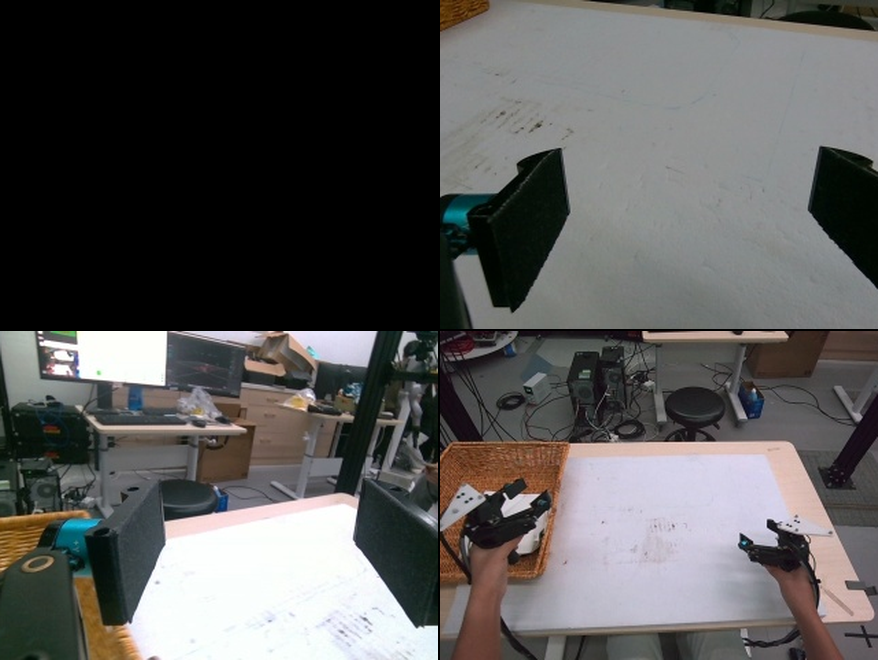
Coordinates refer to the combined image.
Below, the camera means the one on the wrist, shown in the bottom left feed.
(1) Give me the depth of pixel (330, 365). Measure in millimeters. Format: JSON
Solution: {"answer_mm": 2961}
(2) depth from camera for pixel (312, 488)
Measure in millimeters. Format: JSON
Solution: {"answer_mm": 2779}
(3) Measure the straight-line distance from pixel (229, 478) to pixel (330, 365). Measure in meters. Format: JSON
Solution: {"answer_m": 1.589}
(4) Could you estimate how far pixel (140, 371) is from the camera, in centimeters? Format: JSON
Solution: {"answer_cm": 158.9}
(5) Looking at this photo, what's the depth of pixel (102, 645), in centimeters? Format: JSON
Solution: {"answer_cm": 25.2}
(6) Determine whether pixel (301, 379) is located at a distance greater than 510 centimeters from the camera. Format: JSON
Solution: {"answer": false}
